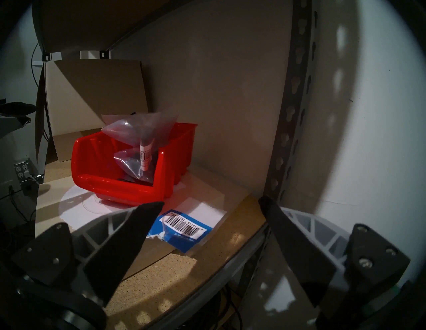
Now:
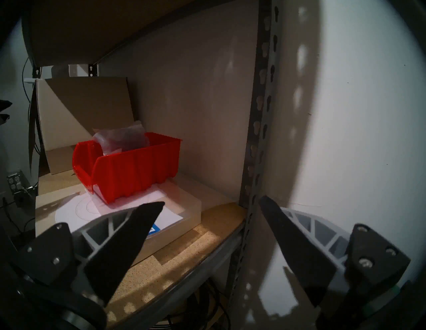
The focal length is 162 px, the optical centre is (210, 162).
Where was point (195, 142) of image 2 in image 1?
[215, 130]
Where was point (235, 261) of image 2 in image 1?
[254, 261]
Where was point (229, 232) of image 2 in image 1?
[253, 231]
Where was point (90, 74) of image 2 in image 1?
[102, 58]
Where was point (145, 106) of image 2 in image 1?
[159, 91]
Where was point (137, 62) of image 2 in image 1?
[152, 44]
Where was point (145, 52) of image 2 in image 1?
[161, 33]
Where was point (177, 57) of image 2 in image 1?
[197, 36]
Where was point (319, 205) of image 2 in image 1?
[354, 203]
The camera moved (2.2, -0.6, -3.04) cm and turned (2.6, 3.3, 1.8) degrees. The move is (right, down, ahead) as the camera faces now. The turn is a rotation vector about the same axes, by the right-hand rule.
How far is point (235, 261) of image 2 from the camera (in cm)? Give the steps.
Match in image 1: (254, 261)
Lens distortion: too large to triangulate
Estimated depth ≈ 32.8 cm
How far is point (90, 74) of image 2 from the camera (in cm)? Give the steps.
Match in image 1: (102, 58)
Lens distortion: too large to triangulate
Estimated depth ≈ 72.4 cm
